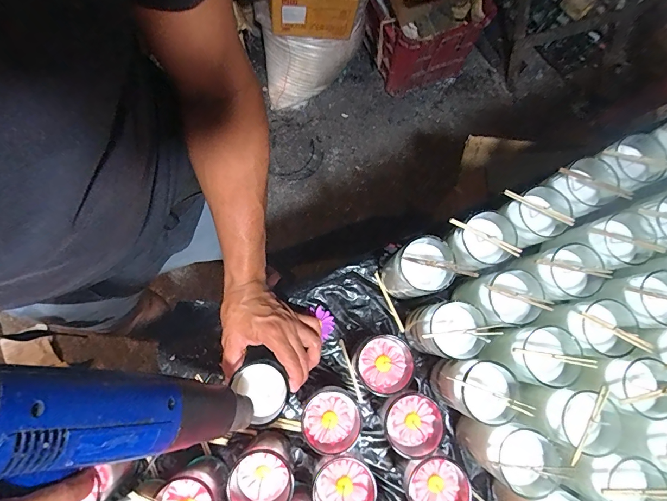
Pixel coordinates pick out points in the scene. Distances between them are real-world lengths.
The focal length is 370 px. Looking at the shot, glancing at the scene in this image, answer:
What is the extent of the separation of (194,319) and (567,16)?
1.66 m

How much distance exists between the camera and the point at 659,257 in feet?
1.58

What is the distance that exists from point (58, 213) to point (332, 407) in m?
0.34

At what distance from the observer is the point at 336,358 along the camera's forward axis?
523 mm

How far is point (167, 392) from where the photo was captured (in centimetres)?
31.8

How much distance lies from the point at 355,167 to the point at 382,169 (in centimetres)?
9.9

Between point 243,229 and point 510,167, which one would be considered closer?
point 243,229

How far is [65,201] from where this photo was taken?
266mm

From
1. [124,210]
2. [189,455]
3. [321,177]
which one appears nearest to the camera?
[124,210]

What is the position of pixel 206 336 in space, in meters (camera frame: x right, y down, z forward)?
(-0.183, 0.124, 0.531)

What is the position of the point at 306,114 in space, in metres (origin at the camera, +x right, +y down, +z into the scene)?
(-0.099, -0.504, 1.373)

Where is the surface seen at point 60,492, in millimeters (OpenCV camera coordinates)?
(-196, 173, 265)

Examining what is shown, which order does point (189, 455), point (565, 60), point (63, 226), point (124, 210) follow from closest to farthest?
point (63, 226), point (124, 210), point (189, 455), point (565, 60)

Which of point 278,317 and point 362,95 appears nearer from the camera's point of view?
point 278,317

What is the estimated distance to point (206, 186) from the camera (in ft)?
1.38

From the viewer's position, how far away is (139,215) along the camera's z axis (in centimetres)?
37.1

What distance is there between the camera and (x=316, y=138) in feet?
4.46

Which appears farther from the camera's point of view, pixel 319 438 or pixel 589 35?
pixel 589 35

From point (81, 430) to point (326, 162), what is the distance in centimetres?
118.4

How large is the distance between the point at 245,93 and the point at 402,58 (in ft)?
3.41

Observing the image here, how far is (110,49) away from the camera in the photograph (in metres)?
0.22

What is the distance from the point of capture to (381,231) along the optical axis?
4.178 ft

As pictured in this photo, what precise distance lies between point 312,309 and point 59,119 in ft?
1.21
